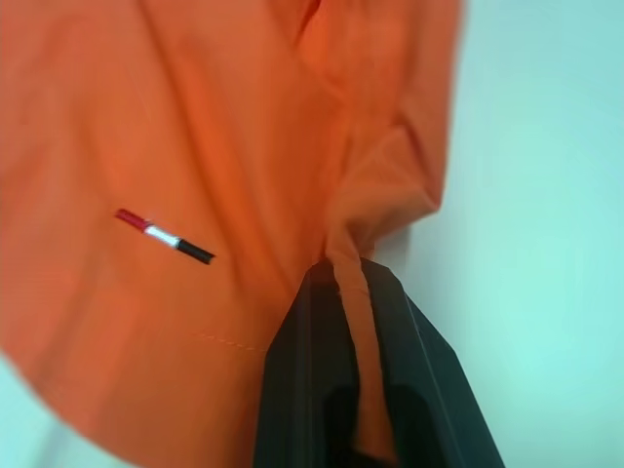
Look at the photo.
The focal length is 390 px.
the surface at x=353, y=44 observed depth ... 12.4 cm
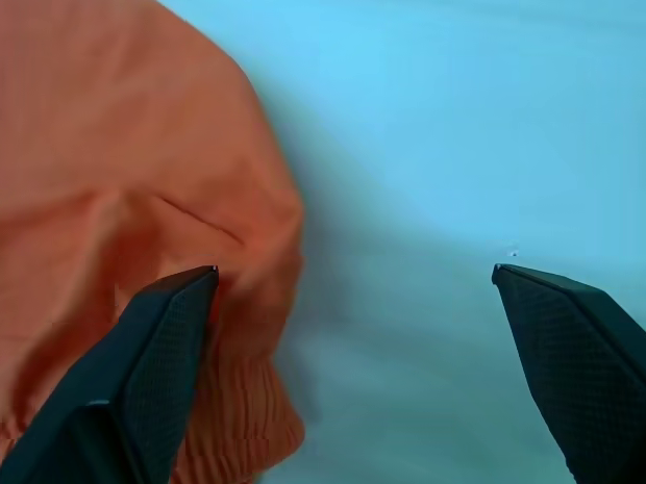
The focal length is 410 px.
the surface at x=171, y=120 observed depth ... 12.5 cm
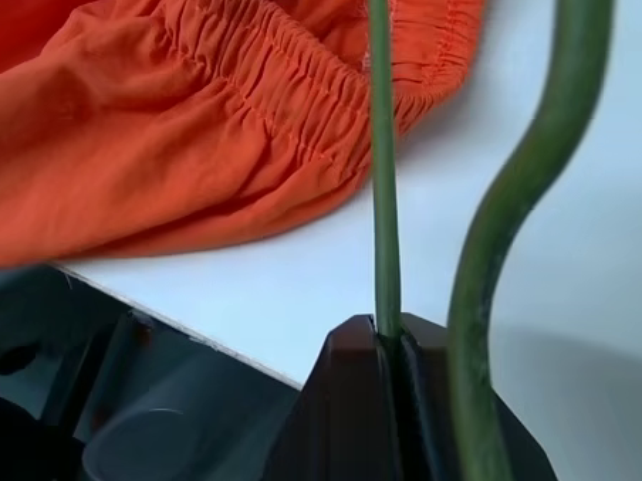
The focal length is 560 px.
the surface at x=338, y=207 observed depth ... 16.2 cm
